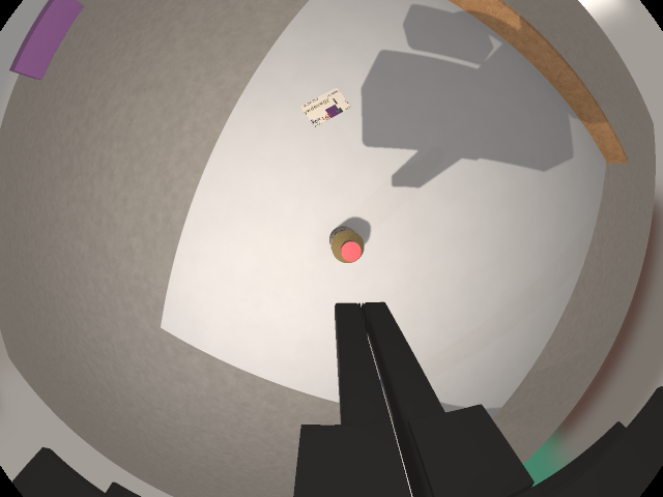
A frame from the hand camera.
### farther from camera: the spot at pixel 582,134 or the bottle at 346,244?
spot at pixel 582,134

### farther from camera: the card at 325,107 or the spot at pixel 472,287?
spot at pixel 472,287

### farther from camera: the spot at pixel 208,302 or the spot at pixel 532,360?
spot at pixel 532,360

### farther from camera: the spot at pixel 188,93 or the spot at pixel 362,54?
spot at pixel 188,93

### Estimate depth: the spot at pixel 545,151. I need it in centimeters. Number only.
46.9

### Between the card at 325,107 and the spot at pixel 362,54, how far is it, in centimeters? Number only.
15.9

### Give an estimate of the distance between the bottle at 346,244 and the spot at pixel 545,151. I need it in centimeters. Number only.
64.6

